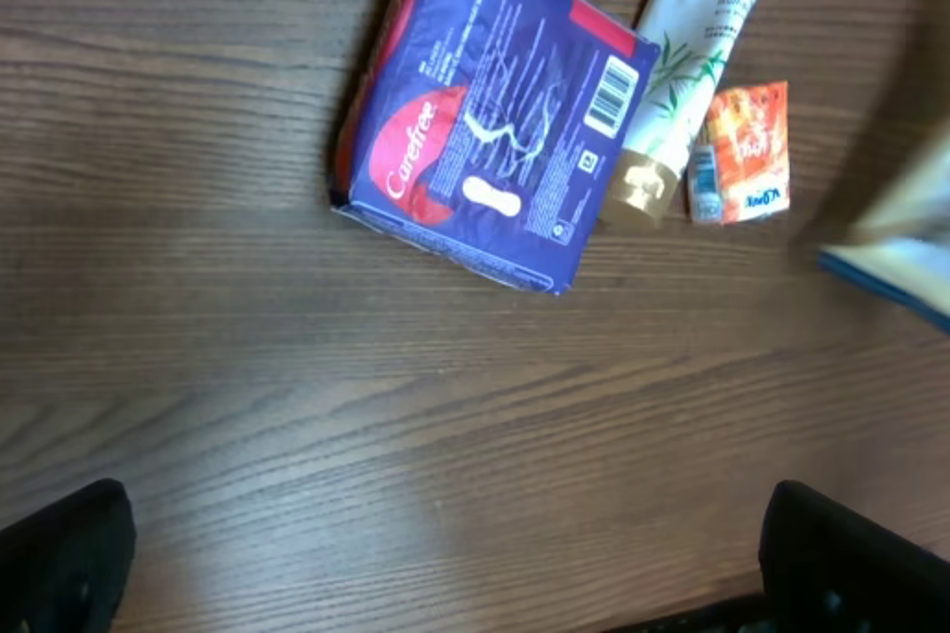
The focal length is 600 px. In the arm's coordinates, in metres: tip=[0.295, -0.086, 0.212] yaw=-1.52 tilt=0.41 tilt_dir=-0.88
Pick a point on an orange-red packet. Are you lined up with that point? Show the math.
Orange-red packet: pixel (738, 170)
Spot straight below the gripper: (289, 276)
Gap right in the image ≈ 0.237 m
Gap up in the image ≈ 0.056 m
Image right, in the arm's axes = (cos(yaw), sin(yaw)) = (cos(-1.52), sin(-1.52)) = (0.051, -0.999)
Image up, in the arm's axes = (-sin(yaw), cos(yaw)) = (0.999, 0.051)
Move = gap right × image right + gap up × image up = 0.237 × (0.051, -0.999) + 0.056 × (0.999, 0.051) = (0.068, -0.234) m
New position = tip + move = (0.295, -0.086) + (0.068, -0.234) = (0.363, -0.320) m
Length of the move = √(0.068² + (-0.234)²) = 0.244 m
Lined up (within 0.02 m)? 0.244 ≥ 0.02, so no
